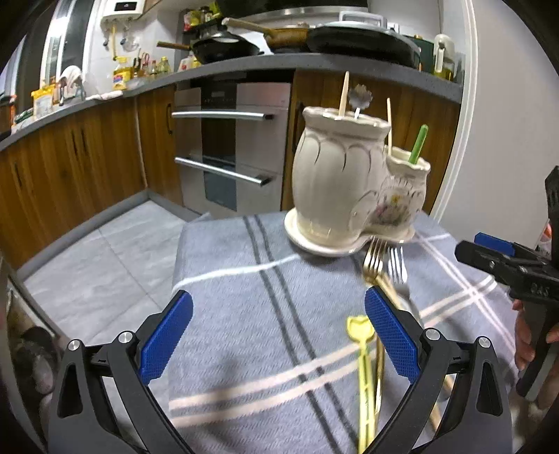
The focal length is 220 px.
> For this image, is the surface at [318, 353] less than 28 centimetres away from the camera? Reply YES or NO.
YES.
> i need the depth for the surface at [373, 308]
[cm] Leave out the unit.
10
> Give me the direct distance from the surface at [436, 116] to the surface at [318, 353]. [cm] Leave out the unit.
52
